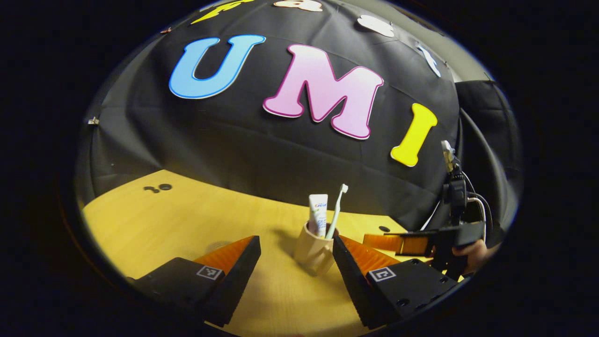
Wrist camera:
Prompt: nearer the camera? the spot at column 356, row 223 or the spot at column 281, row 77
Answer in a sentence.
Response: Of the spot at column 356, row 223 and the spot at column 281, row 77, nearest the camera position is the spot at column 281, row 77.

Prompt: nearer the camera? the spot at column 178, row 193 or the spot at column 196, row 238
Answer in a sentence.
Response: Of the spot at column 178, row 193 and the spot at column 196, row 238, nearest the camera position is the spot at column 196, row 238.

Prompt: Distance of the spot at column 244, row 159 from the lens (m)? Answer in a sentence.
Response: The camera's distance to the spot at column 244, row 159 comes out to 0.47 meters.

Prompt: If I drew a straight line from the spot at column 413, row 121 to the spot at column 196, row 238, how long would it be (m)? Answer in a sentence.
Response: The estimated distance from the spot at column 196, row 238 to the spot at column 413, row 121 is 0.82 meters.

Prompt: If I'm looking through this camera, how far away is the spot at column 240, row 151 (m)? Answer in a sentence.
Response: In camera coordinates, the spot at column 240, row 151 has a depth of 0.45 meters.

